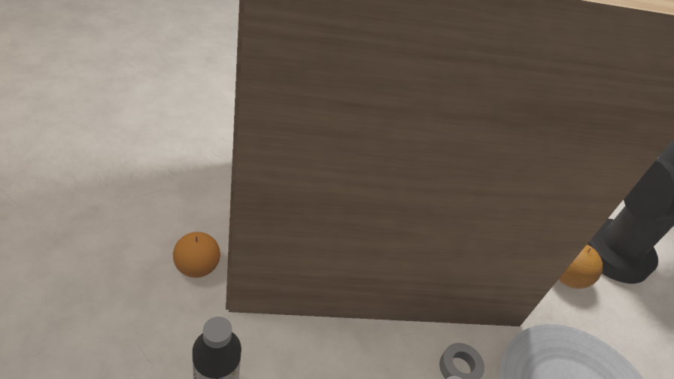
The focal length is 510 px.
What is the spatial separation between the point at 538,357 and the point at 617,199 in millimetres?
282

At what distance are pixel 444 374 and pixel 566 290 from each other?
0.960 feet

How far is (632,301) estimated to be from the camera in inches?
34.14

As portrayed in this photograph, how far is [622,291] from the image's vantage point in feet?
2.88

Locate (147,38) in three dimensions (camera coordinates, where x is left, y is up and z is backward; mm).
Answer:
(432, 343, -1171)

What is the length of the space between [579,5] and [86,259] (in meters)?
0.69

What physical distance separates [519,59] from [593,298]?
0.57 meters

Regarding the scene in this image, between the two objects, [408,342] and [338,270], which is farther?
[408,342]

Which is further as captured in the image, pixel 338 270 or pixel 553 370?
pixel 553 370

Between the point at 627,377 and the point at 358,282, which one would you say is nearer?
the point at 358,282

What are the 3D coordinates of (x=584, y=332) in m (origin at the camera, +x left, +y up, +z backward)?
(-0.376, -0.216, -0.781)

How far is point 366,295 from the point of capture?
708 mm

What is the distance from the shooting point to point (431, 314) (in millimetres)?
753

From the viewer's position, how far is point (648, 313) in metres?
0.85

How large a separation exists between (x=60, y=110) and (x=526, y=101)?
83.4 centimetres

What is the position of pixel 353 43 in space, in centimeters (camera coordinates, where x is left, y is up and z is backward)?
(-1.4, 12.4, -43.5)

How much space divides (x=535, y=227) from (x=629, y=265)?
0.37m

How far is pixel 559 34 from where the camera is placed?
0.44 meters

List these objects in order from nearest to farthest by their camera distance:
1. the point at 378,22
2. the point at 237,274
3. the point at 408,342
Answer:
the point at 378,22
the point at 237,274
the point at 408,342

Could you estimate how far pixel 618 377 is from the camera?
74.4cm

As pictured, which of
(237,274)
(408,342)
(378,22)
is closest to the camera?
(378,22)

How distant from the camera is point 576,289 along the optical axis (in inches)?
33.99

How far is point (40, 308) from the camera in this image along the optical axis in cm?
67.7
